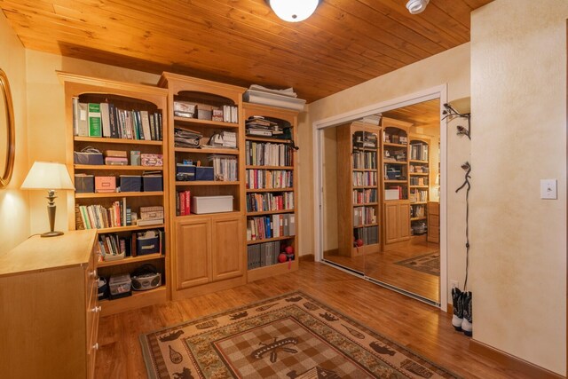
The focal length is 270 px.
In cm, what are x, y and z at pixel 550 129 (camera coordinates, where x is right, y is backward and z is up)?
(153, -154, 35)

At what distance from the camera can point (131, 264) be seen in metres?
2.81

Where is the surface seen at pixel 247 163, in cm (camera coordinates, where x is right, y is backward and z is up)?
(-45, -329, 32)

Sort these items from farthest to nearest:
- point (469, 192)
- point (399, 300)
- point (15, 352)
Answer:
point (399, 300), point (469, 192), point (15, 352)

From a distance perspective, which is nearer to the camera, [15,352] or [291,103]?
[15,352]

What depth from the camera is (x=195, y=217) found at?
2844 mm

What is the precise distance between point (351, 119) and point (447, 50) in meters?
1.25

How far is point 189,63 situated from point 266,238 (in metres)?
2.17

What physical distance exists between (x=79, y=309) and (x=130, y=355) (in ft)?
2.69

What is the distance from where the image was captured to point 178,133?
2.85 meters

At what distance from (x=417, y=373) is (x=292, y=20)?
8.05 ft

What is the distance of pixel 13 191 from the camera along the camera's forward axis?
2006 mm

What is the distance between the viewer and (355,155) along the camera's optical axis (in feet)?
12.3

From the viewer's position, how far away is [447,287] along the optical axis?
2.44m

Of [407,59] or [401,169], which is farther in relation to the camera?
[401,169]

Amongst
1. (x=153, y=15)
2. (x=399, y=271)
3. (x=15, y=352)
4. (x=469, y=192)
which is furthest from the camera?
(x=399, y=271)

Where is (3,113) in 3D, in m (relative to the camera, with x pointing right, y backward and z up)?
(-1.90, -1.81, 0.52)

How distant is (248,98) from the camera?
10.5 ft

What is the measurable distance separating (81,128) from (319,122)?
9.31 ft

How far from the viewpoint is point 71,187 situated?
2061mm

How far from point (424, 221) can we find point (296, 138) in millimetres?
1874

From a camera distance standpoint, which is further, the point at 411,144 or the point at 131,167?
the point at 411,144

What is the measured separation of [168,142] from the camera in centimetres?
271
